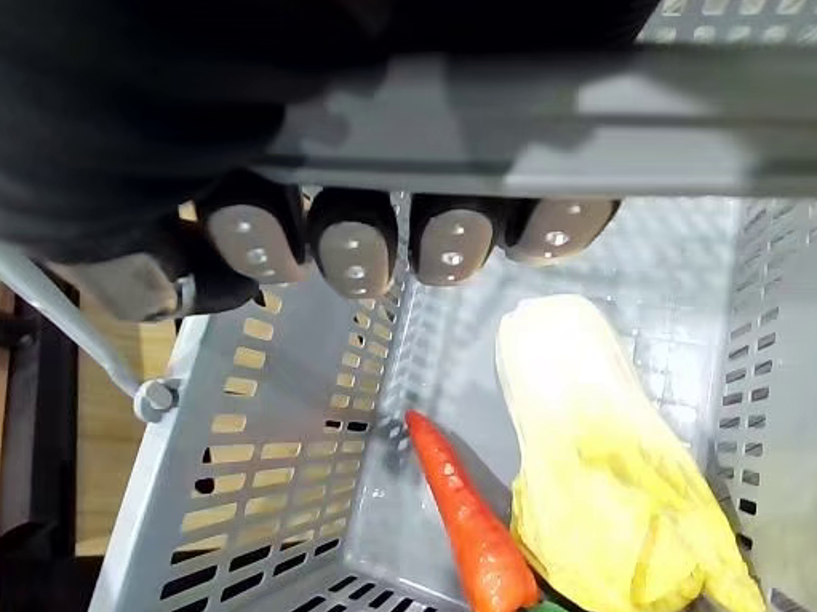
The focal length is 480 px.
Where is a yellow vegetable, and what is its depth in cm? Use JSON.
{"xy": [621, 524], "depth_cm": 22.6}
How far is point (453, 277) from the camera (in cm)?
9.8
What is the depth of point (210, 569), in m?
0.217
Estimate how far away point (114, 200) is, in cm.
6.2
